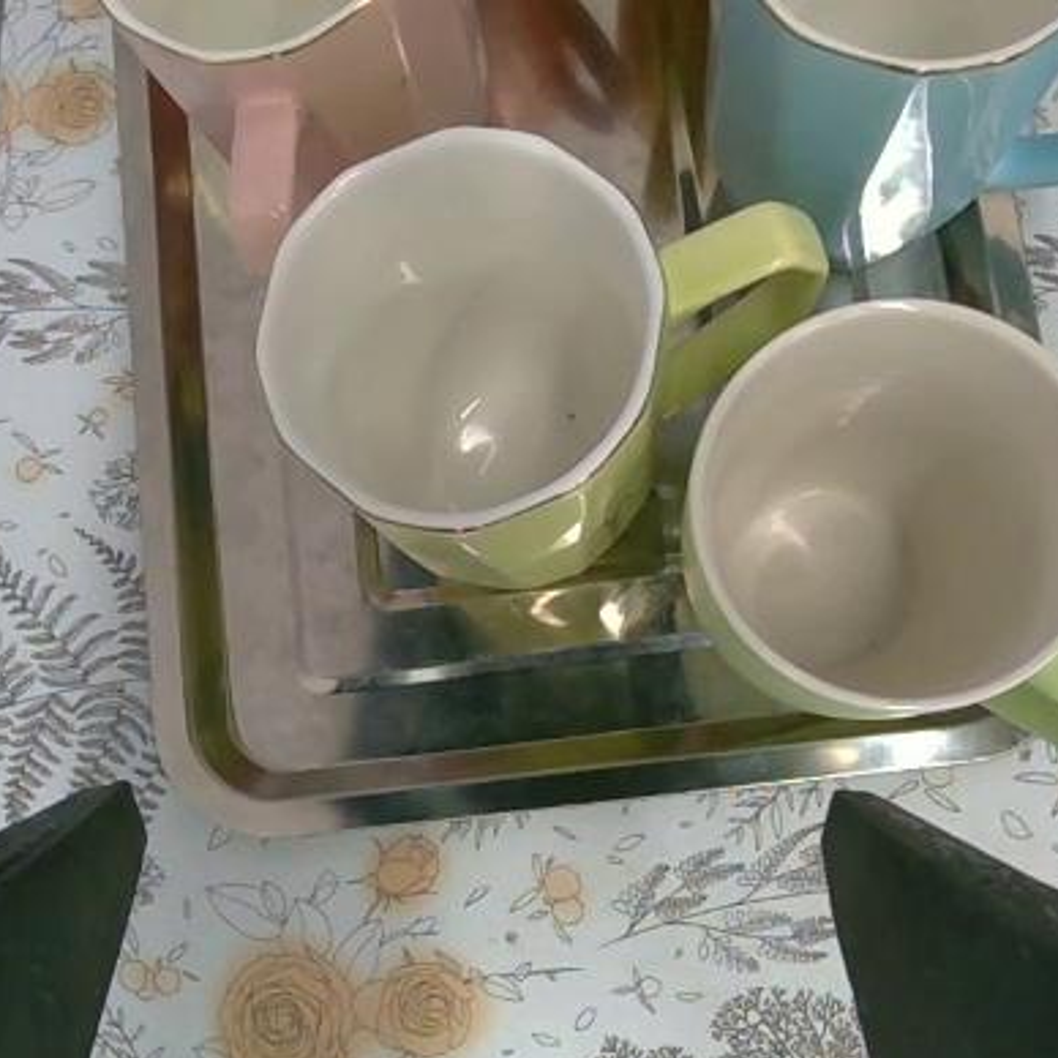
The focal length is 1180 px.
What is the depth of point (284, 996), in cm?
33.6
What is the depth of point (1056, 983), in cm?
8.8
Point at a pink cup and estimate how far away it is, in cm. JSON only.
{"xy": [314, 83], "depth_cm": 25.6}
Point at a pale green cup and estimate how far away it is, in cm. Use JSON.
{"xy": [901, 475], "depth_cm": 30.3}
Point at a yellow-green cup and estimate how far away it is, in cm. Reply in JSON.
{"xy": [475, 361], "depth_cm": 32.3}
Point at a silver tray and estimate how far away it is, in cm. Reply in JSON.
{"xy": [380, 693], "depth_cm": 34.2}
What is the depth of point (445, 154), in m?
0.24
